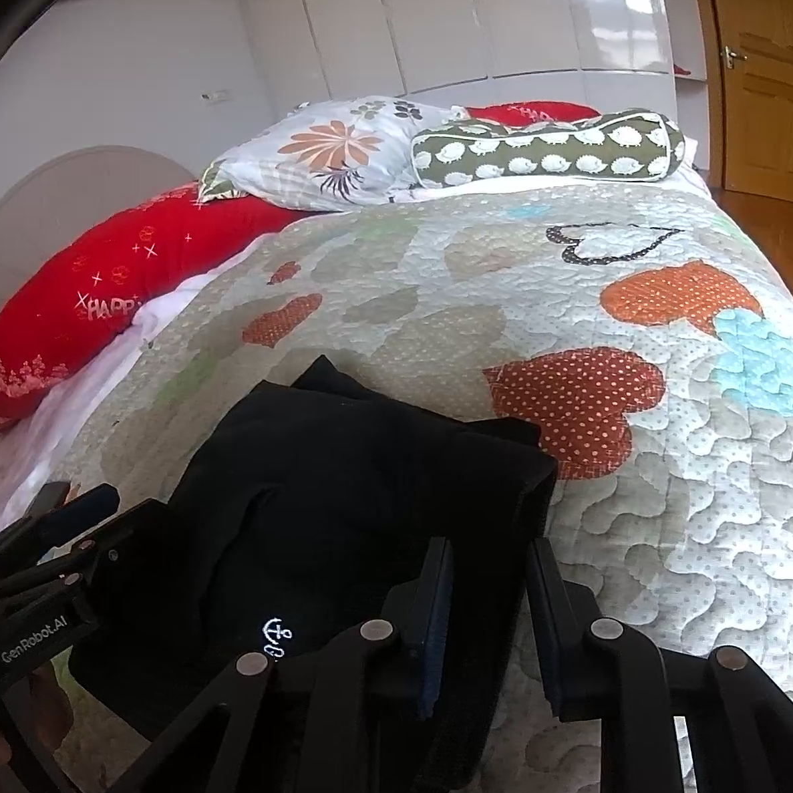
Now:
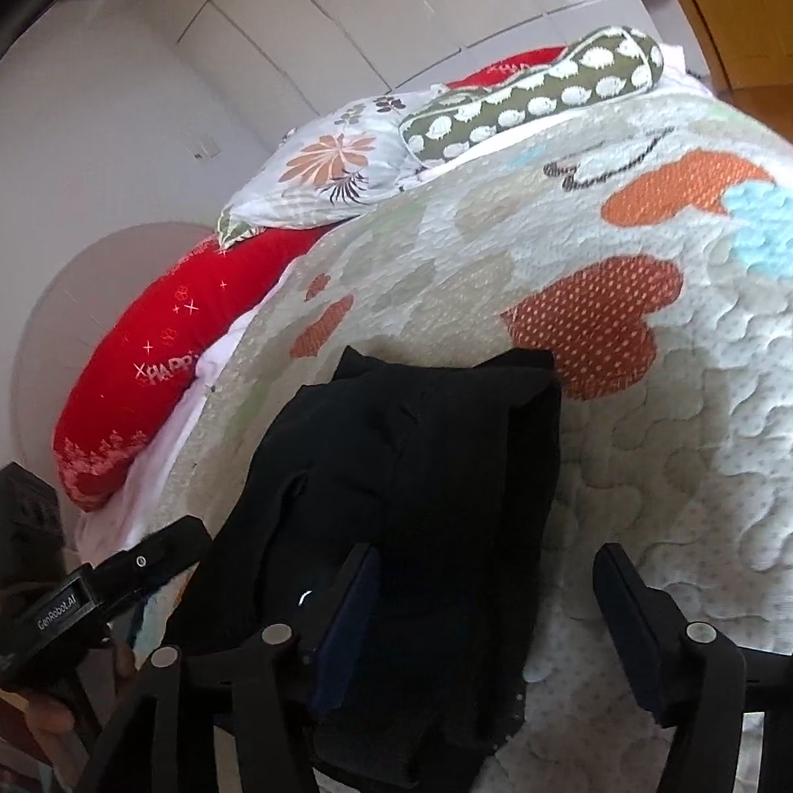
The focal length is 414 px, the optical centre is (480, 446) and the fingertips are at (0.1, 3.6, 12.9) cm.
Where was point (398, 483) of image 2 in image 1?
[398, 531]
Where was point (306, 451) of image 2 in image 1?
[282, 465]
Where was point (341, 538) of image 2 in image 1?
[327, 574]
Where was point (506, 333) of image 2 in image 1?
[488, 391]
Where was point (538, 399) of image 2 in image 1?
[543, 482]
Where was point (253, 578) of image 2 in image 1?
[203, 586]
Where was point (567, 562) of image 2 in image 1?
[528, 626]
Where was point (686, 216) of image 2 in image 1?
[679, 327]
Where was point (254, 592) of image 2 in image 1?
[200, 605]
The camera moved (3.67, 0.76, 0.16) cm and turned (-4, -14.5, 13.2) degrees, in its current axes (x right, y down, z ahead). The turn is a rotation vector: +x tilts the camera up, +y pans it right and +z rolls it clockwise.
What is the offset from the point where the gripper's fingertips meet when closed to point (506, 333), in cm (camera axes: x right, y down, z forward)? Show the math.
Same point in image 1: (488, 391)
Lens distortion: small
With the camera's turn undone = (488, 391) rotated by (4, 14.5, -13.2) degrees = (578, 346)
Parallax in x = 578 − 506 = 72 px
Pixels from centre = 578 − 480 = 98 px
Depth = (focal length × move right − pixels from centre × move ahead) ÷ parallax = (414 × 3.67 − 98 × 0.16) ÷ 72 = (1519.38 − 15.68) ÷ 72 = 1503.7 ÷ 72 = 20.9 cm
Right of the camera = (x − centre x) × depth ÷ focal length = (506 − 480) × 20.9 ÷ 414 = 1.3 cm
Down from the camera = (y − centre y) × depth ÷ focal length = (333 − 446) × 20.9 ÷ 414 = -5.7 cm
Offset = (right, down, depth) − fingertips = (1.3, -5.7, 20.9) − (0.1, 3.6, 12.9) = (1.2, -9.3, 8.0) cm
Would closing now pinch that exact spot? no
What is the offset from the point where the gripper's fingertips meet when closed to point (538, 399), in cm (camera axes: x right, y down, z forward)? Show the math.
Same point in image 1: (543, 482)
Lens distortion: small
With the camera's turn undone = (543, 482) rotated by (4, 14.5, -13.2) degrees = (660, 426)
Parallax in x = 660 − 538 = 122 px
Pixels from centre = 660 − 480 = 180 px
Depth = (focal length × move right − pixels from centre × move ahead) ÷ parallax = (414 × 3.67 − 180 × 0.16) ÷ 122 = (1519.38 − 28.8) ÷ 122 = 1490.58 ÷ 122 = 12.2 cm
Right of the camera = (x − centre x) × depth ÷ focal length = (538 − 480) × 12.2 ÷ 414 = 1.7 cm
Down from the camera = (y − centre y) × depth ÷ focal length = (399 − 446) × 12.2 ÷ 414 = -1.4 cm
Offset = (right, down, depth) − fingertips = (1.7, -1.4, 12.2) − (0.1, 3.6, 12.9) = (1.6, -5.0, -0.7) cm
Would closing now pinch that exact spot? no
